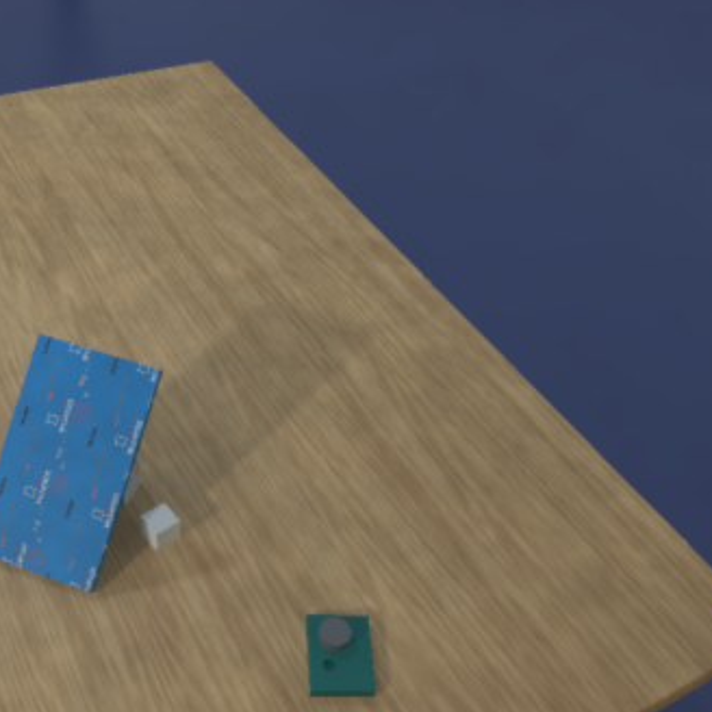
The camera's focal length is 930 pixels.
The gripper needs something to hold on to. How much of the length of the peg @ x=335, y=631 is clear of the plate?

0.4 in

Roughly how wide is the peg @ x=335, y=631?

1.1 in

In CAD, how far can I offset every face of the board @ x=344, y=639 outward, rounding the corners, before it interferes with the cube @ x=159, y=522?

5.8 in

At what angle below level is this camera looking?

42 degrees

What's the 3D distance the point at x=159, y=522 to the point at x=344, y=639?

8.1 in

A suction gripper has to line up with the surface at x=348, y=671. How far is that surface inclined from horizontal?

0 degrees

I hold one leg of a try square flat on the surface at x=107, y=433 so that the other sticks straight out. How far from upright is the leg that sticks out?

42 degrees

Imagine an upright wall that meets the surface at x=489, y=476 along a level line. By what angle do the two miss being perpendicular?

0 degrees

